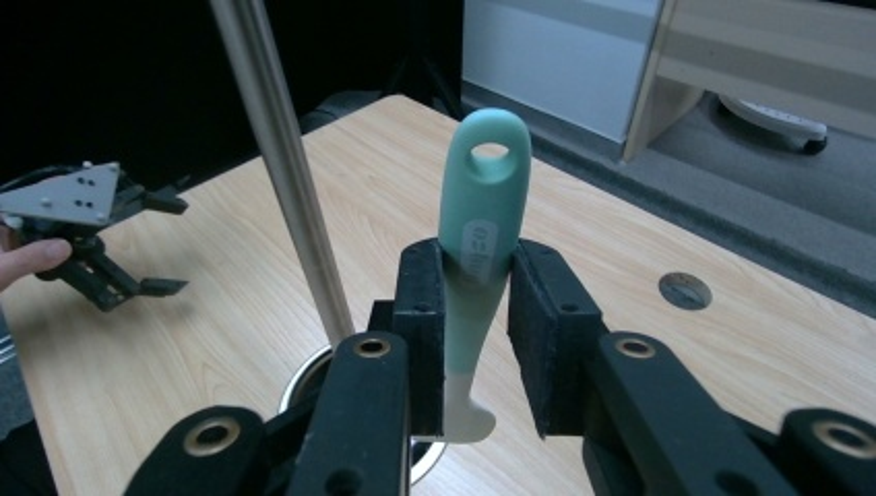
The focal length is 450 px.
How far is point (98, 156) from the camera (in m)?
1.330
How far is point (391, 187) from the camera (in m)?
0.588
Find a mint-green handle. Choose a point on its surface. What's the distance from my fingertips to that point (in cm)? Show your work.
Where the fingertips would meet: at (472, 273), depth ~ 11.2 cm
Mint-green handle: at (484, 189), depth ~ 9.1 cm
Forward = object depth - fingertip depth = 9.1 - 11.2 = -2.1 cm
Right of the fingertips ~ 0.1 cm
Down from the fingertips ~ -1.8 cm
Total distance = sqrt(forward**2 + right**2 + down**2) = sqrt((-2.1)**2 + 0.1**2 + (-1.8)**2) = 2.8 cm
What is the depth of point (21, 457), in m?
0.436
